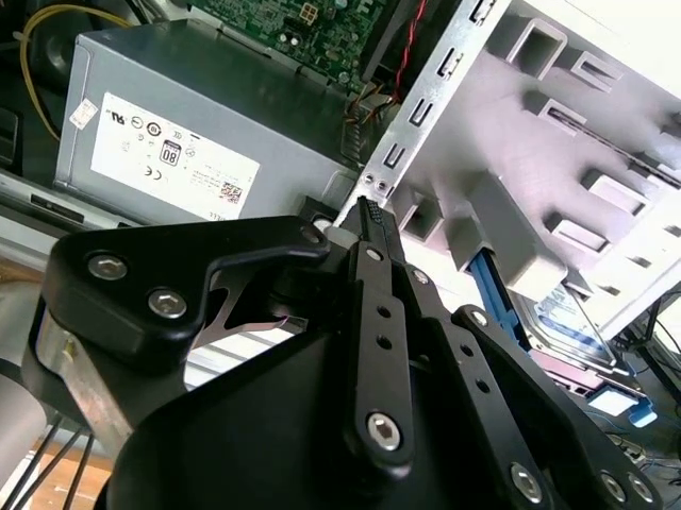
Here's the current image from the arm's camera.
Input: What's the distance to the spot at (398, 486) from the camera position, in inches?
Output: roughly 2.5 in
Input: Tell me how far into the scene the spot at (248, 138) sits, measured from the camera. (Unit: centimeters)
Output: roughly 20.1 cm
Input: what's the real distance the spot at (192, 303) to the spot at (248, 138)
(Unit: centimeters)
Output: roughly 14.1 cm
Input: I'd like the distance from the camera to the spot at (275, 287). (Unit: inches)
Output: roughly 4.2 in
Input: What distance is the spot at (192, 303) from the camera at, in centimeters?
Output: roughly 7.6 cm
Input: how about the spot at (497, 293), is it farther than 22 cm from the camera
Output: yes
